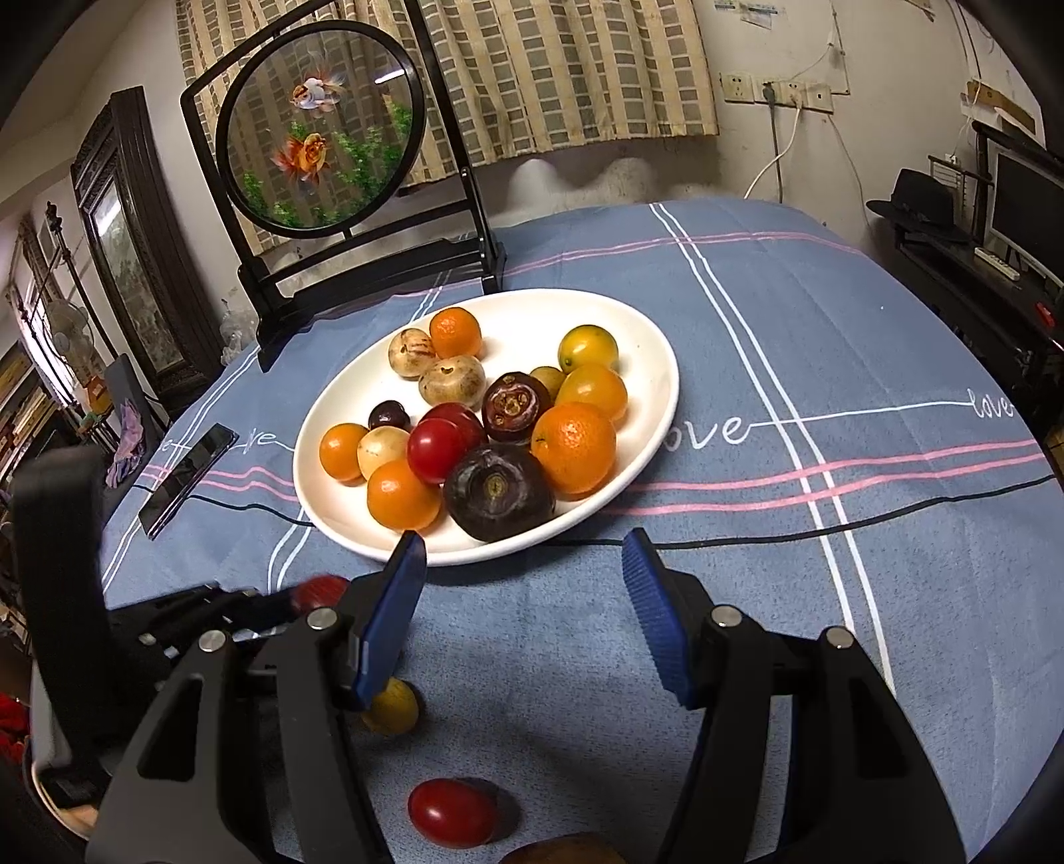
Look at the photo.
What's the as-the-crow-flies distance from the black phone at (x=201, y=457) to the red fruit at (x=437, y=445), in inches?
14.1 in.
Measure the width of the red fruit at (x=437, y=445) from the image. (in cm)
2.6 cm.
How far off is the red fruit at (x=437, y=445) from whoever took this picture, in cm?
18.6 cm.
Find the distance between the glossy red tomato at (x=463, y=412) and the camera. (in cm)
21.6 cm.
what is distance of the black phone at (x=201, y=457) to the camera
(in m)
0.346 m.
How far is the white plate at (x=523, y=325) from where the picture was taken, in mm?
330 mm.
